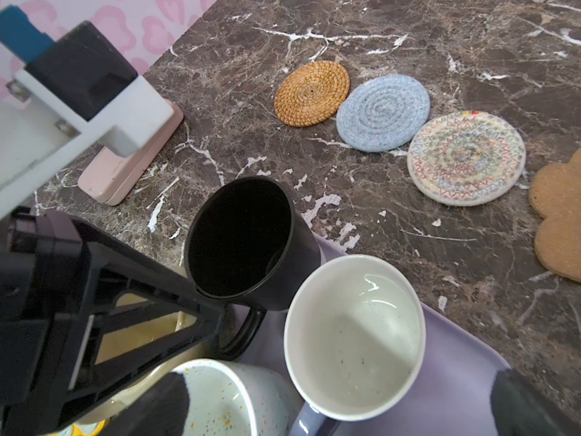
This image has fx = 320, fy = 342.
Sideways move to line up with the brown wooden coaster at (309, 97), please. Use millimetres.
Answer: 30 left
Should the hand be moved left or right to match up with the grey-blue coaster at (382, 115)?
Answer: right
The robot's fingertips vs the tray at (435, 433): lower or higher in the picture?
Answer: higher
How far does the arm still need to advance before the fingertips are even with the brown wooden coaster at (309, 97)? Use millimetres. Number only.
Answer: 370
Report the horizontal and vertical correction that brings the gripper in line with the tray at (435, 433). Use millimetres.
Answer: 71 right / 147 down
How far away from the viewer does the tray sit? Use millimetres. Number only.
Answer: 223
